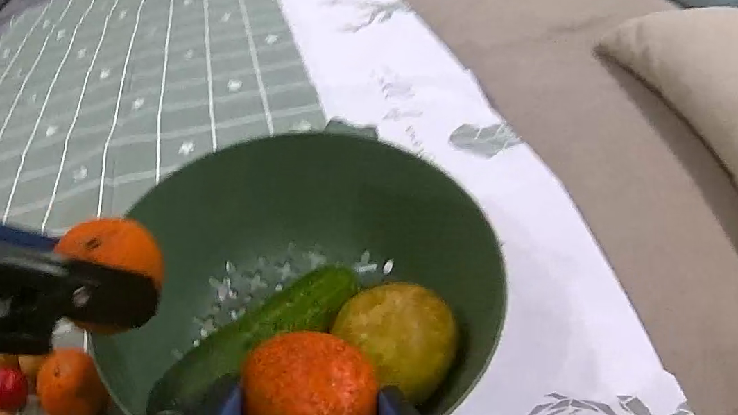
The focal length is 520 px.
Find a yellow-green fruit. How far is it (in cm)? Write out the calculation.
Position in the image: (401, 327)
Edges: (364, 291), (443, 377)
Apparent size = √((443 − 364)² + (377 − 291)²) = 117 px
Actual size ≈ 5.5 cm
Distance from the camera = focal length × actual size / apparent size = 520 × 5.5 / 117 = 24.4 cm
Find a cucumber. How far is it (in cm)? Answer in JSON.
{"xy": [309, 305], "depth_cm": 26.0}
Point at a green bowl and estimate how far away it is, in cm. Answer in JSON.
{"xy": [259, 211], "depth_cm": 31.2}
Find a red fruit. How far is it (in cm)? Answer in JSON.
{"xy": [8, 386], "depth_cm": 26.8}
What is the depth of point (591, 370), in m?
0.267
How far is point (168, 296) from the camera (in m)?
0.288
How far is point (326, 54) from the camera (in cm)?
50.9
